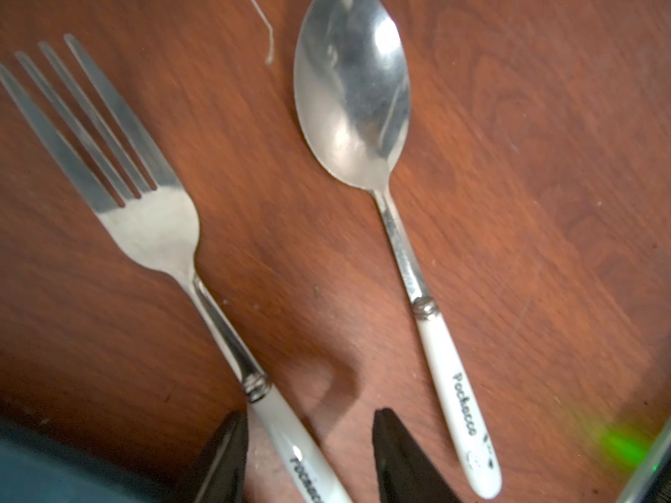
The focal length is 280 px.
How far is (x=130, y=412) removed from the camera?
0.268 feet

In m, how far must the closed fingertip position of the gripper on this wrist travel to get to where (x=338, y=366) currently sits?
0.02

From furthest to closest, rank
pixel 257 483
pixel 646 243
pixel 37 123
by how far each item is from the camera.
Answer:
pixel 646 243 > pixel 257 483 > pixel 37 123

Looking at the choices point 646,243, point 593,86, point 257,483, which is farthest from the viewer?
point 646,243

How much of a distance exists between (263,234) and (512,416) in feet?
0.46

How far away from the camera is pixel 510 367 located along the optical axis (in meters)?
0.13

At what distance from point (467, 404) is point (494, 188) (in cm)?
8.0

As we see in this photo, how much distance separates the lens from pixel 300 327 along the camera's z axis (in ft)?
0.31

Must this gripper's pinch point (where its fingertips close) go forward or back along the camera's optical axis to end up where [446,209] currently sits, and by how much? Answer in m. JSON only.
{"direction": "forward", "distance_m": 0.018}

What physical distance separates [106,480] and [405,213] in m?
0.12

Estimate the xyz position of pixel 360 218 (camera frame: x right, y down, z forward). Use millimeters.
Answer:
(8, -11, 100)

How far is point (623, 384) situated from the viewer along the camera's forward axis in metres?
0.16

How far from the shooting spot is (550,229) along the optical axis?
0.433 ft

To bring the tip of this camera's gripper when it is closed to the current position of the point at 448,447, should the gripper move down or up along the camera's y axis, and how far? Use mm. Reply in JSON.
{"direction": "down", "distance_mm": 29}

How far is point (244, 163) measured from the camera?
0.09m

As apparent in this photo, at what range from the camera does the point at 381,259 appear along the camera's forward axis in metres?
0.10

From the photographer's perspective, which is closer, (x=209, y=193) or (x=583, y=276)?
(x=209, y=193)

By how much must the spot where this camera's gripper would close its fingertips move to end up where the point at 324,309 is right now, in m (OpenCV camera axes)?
(0.003, -0.032, 0.003)

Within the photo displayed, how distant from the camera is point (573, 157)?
13.1 centimetres

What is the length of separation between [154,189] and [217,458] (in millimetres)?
69

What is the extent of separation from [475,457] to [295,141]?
0.13 metres

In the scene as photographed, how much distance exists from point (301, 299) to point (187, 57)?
0.247 ft

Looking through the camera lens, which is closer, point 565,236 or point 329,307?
point 329,307

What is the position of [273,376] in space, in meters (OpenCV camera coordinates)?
(-0.022, 0.040, 0.094)

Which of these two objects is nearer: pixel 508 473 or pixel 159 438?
pixel 159 438

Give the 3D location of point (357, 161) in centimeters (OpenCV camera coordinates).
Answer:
(0.7, -2.8, 9.5)

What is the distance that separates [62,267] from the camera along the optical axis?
7.1cm
